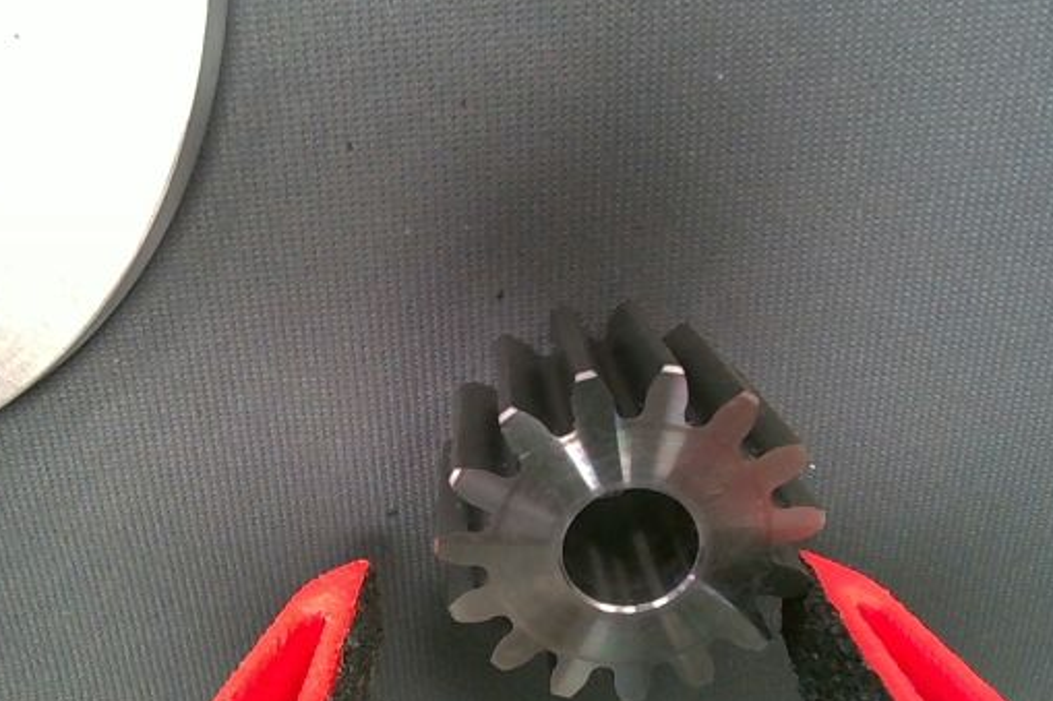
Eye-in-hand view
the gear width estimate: 4.4 centimeters
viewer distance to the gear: 8.9 centimeters
